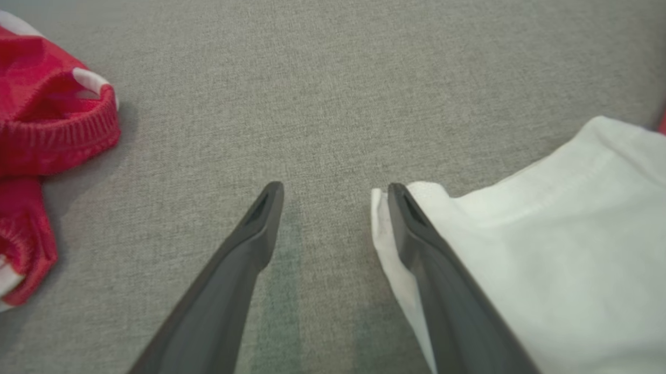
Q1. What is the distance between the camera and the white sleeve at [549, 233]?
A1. 106 mm

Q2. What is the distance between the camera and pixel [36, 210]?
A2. 116 mm

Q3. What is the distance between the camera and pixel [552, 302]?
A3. 95 mm

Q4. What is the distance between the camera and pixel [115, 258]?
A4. 116 mm

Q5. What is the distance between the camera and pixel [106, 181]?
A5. 132 mm

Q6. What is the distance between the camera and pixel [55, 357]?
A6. 102 mm

